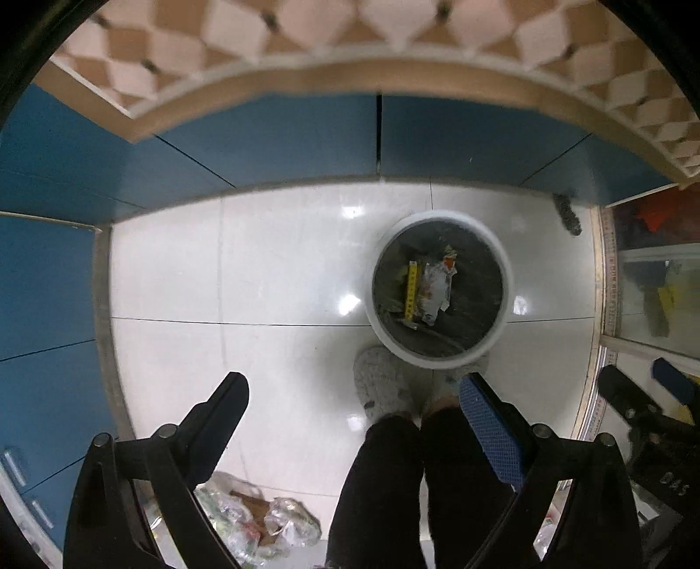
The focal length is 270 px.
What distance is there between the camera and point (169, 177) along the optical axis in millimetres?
441

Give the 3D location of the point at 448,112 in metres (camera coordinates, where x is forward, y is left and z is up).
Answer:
(0.283, -0.130, 0.252)

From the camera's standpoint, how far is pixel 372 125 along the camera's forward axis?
34.2 cm

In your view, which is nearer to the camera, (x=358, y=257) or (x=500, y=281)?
(x=500, y=281)

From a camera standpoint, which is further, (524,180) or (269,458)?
(269,458)

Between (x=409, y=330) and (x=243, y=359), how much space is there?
465mm

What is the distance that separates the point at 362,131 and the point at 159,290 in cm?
76.3

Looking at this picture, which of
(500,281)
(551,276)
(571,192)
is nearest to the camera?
(500,281)

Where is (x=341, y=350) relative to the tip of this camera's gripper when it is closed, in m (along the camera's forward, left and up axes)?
(0.546, 0.029, -0.099)

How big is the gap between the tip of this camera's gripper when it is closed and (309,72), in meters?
0.24

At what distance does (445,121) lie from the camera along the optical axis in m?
0.31

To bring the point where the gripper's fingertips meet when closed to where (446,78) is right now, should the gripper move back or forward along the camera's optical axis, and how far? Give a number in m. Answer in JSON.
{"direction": "forward", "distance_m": 0.041}

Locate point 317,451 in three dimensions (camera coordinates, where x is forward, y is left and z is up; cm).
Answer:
(69.9, 10.4, -45.5)

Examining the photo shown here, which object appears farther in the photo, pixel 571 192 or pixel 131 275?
pixel 131 275

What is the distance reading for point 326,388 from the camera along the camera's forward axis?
68.5cm

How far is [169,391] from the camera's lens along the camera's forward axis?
28.53 inches

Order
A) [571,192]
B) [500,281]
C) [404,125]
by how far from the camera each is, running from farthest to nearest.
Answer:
[571,192] > [500,281] > [404,125]

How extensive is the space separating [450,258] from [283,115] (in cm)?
39.6

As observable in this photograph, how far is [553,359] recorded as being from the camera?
25.32 inches

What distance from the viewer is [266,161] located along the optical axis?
46.0 cm

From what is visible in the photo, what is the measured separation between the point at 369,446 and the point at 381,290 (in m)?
0.31

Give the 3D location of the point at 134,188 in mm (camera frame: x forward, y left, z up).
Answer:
(439, 521, 261)

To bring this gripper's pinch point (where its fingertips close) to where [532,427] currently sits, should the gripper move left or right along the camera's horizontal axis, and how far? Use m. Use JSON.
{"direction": "right", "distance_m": 0.060}

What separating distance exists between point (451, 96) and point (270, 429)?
869 millimetres

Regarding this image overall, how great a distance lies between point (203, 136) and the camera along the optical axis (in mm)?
314

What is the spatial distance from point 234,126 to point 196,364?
68.1 cm

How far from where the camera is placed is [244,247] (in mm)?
676
